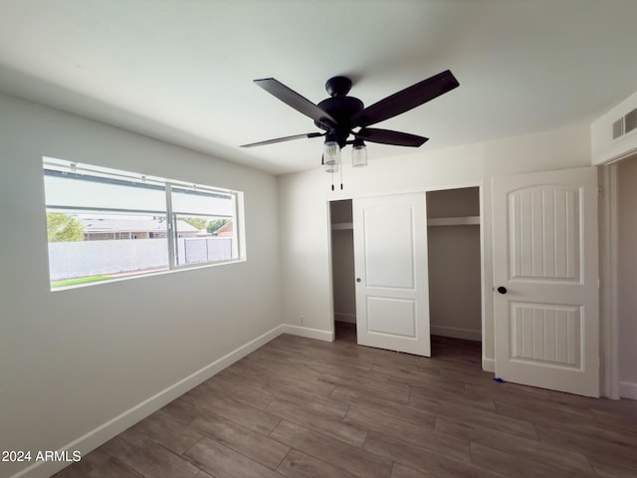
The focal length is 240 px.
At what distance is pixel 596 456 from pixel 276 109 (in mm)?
3233

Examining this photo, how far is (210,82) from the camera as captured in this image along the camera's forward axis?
1470 mm

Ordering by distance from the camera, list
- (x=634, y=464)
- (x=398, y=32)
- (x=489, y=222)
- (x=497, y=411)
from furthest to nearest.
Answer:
(x=489, y=222) → (x=497, y=411) → (x=634, y=464) → (x=398, y=32)

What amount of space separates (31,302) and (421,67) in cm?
281

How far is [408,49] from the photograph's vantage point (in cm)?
122

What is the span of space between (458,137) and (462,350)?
102 inches

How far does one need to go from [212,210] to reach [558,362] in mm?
3936

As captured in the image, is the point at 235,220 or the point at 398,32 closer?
the point at 398,32

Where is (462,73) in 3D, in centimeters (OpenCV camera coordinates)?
(85, -97, 143)

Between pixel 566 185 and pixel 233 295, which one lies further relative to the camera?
pixel 233 295

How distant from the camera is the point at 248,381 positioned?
2584mm

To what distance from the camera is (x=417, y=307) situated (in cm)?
304

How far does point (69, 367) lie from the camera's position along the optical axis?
174cm

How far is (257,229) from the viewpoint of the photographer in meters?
3.47

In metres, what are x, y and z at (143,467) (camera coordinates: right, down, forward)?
(-1.18, 1.55, 1.65)

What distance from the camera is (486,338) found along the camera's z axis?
267 cm

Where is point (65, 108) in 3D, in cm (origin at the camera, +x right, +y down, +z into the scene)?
(-179, -92, 172)

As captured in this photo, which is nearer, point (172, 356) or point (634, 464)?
point (634, 464)

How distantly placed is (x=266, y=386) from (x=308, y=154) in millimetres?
2537

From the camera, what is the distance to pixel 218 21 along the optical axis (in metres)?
1.05

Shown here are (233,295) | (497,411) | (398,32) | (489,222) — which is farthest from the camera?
(233,295)

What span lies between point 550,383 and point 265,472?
2656 millimetres

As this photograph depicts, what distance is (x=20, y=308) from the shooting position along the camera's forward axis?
154 centimetres
